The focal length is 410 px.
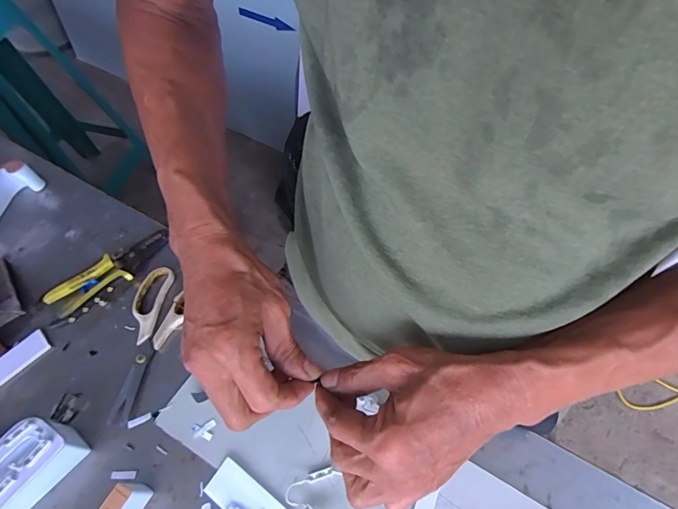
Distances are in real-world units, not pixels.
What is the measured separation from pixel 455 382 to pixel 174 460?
344 mm

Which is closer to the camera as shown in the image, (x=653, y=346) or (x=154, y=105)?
(x=653, y=346)

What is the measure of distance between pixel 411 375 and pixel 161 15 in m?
0.338

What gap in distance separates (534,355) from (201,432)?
0.358 m

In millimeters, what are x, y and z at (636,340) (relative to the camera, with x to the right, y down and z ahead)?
(184, 53, 236)

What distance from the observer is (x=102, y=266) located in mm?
566

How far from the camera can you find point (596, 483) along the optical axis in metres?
0.376

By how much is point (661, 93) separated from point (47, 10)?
2.664 meters

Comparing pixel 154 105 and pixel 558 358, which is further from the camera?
pixel 154 105

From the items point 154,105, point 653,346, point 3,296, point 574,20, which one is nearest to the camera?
point 574,20

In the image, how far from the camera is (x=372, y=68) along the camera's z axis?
0.708ft

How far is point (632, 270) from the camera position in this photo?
23.3cm

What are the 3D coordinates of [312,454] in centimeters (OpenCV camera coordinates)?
(-2.6, 20.8, 41.8)

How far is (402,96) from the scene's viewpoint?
0.219 m

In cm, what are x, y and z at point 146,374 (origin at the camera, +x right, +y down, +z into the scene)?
(-22.1, 14.0, 48.9)

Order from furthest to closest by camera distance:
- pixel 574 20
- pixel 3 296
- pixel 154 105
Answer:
pixel 3 296, pixel 154 105, pixel 574 20

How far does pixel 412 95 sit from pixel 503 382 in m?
0.171

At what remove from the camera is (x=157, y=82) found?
13.06 inches

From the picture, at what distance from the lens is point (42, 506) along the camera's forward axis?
428mm

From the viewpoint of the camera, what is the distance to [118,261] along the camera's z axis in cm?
56.6

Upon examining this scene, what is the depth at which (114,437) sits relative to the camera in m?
0.456

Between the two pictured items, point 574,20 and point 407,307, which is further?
point 407,307

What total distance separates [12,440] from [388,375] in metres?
0.395
